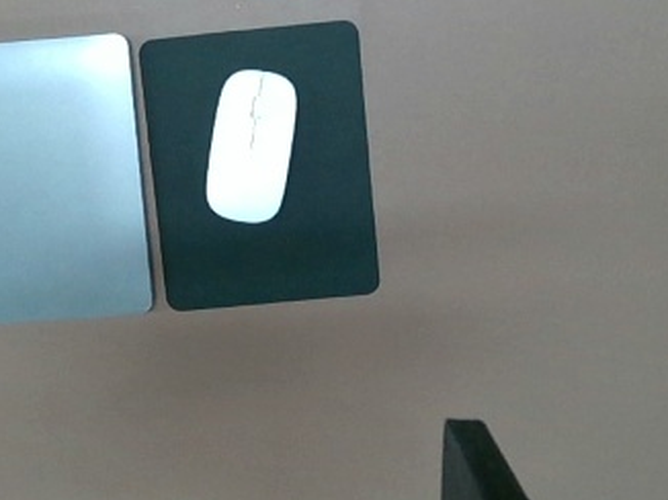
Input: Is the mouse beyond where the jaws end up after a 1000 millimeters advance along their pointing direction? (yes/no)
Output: no
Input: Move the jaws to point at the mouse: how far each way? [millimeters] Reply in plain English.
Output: Go 6 millimeters right and 17 millimeters up.
